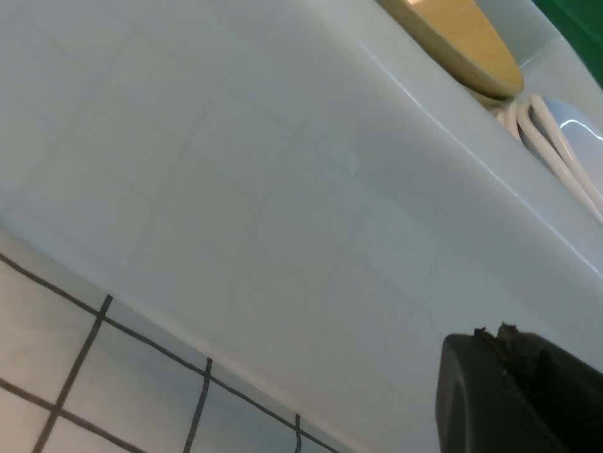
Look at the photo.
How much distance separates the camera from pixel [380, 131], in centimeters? 13.2 cm
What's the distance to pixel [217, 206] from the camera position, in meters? 0.168 m
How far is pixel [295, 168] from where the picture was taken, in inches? 5.8 in
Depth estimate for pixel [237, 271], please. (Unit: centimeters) 18.8 cm
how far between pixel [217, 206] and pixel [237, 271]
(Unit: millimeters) 29 mm
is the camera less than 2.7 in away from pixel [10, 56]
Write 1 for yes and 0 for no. 0
